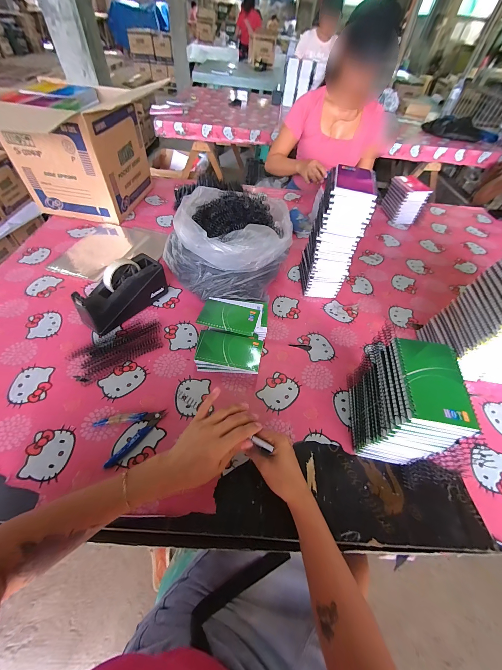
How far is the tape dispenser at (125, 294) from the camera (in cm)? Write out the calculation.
Edge pixels: (81, 320), (161, 264)
True span across the view: about 22.7 cm
Span in the image = sqrt((161 - 81)^2 + (320 - 264)^2) = 98 px
Focal length: about 260 px
Depth = focal length * true span / span in the image = 260 * 22.7 / 98 = 60.2 cm
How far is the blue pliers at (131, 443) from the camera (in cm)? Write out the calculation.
Edge pixels: (95, 428), (165, 410)
True span across the view: about 12.9 cm
Span in the image = sqrt((165 - 95)^2 + (428 - 410)^2) = 72 px
Depth = focal length * true span / span in the image = 260 * 12.9 / 72 = 46.6 cm
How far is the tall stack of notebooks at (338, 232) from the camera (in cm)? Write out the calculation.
Edge pixels: (358, 167), (317, 297)
True span across the view: about 33.5 cm
Span in the image = sqrt((358 - 317)^2 + (297 - 167)^2) = 136 px
Depth = focal length * true span / span in the image = 260 * 33.5 / 136 = 64.0 cm
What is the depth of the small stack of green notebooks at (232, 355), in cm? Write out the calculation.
Edge pixels: (195, 348), (260, 359)
True span across the view: about 14.1 cm
Span in the image = sqrt((260 - 195)^2 + (359 - 348)^2) = 66 px
Depth = focal length * true span / span in the image = 260 * 14.1 / 66 = 55.5 cm
